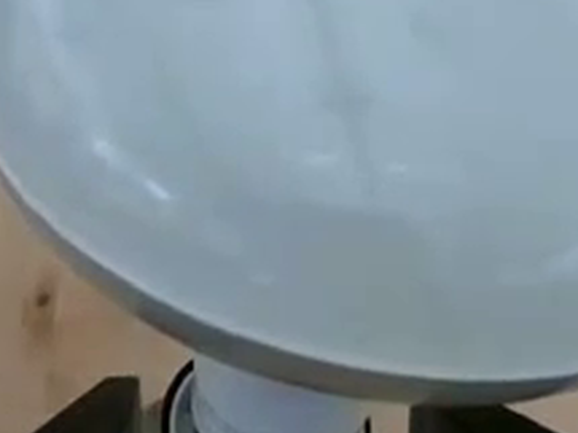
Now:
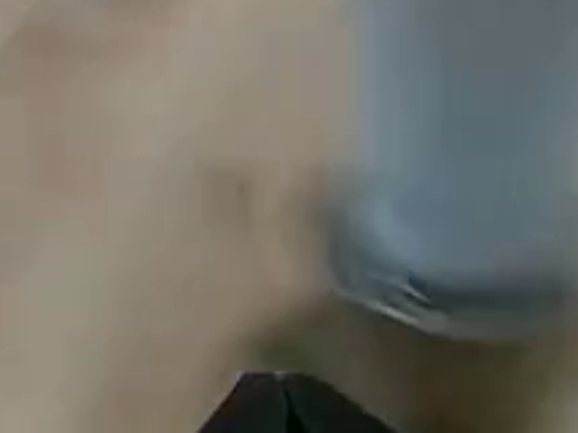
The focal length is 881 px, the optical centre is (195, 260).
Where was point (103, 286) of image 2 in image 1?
out of view
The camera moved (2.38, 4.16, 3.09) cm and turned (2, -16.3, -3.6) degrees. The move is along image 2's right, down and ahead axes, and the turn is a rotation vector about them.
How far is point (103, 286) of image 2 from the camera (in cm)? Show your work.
In image 1: out of view, so can't triangulate
Estimated depth ≈ 23.2 cm
